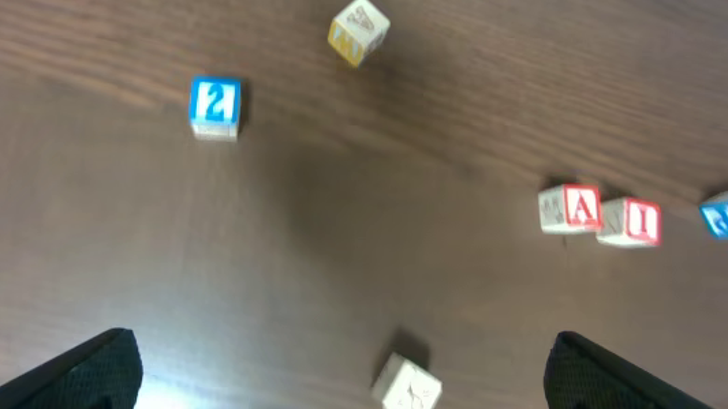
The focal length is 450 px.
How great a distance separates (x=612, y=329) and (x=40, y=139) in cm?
43.3

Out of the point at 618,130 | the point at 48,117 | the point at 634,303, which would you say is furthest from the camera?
the point at 618,130

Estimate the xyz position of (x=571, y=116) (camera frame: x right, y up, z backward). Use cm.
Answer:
(17.3, 7.4, -37.7)

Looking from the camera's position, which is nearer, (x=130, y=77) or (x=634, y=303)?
(x=130, y=77)

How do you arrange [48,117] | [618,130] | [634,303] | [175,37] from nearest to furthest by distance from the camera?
[48,117], [175,37], [634,303], [618,130]

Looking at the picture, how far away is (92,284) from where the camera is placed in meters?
0.27

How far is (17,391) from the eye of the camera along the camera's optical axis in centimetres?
6.3

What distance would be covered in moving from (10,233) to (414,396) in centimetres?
27.0

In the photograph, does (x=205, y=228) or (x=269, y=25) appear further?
(x=269, y=25)

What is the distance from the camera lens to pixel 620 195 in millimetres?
376

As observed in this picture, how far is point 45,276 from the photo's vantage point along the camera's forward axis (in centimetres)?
26.2

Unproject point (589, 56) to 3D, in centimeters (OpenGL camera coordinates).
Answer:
(19.6, 12.9, -39.3)

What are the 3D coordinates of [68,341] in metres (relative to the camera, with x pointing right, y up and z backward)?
(-0.180, -0.084, -0.260)

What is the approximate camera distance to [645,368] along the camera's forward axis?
0.35 m

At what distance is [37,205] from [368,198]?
216 mm

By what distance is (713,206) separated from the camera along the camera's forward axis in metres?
0.38

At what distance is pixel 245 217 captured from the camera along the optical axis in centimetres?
29.8

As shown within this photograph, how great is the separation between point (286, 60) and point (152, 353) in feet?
0.72

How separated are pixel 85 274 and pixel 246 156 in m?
0.13

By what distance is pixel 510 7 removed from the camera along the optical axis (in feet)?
1.25

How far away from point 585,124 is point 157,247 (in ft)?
1.14

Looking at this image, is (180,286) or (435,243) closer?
(180,286)

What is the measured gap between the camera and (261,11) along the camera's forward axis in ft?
1.07
